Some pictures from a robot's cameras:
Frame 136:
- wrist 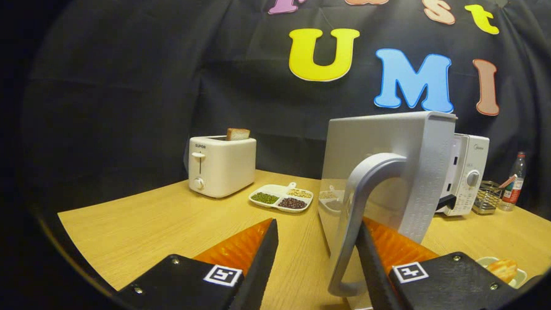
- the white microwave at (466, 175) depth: 30.6cm
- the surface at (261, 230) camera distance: 12.9cm
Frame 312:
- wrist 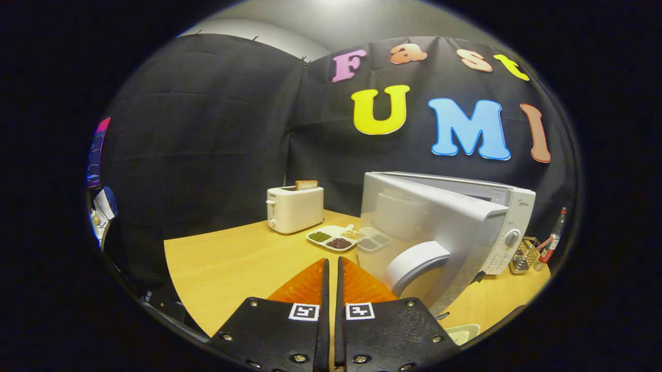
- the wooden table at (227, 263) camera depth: 31.6cm
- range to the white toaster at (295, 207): 53.8cm
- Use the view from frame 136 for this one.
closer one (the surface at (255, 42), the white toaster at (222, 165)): The white toaster at (222, 165)
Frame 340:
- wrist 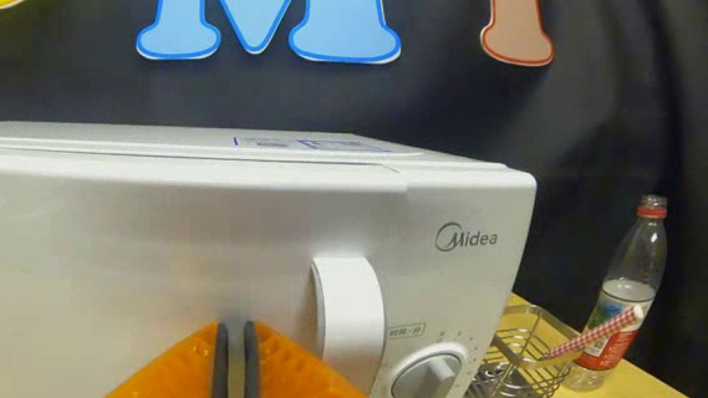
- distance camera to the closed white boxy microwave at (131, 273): 12.1cm
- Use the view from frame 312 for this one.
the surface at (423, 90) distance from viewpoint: 55.4cm
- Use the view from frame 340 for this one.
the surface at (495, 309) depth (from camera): 17.8cm
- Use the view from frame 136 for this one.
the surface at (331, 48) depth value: 71.9cm
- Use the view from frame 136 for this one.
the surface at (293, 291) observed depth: 20.1cm
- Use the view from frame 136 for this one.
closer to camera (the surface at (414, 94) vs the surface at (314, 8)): The surface at (414, 94)
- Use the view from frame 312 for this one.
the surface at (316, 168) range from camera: 92.0cm
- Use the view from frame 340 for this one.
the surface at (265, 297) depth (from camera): 13.8cm
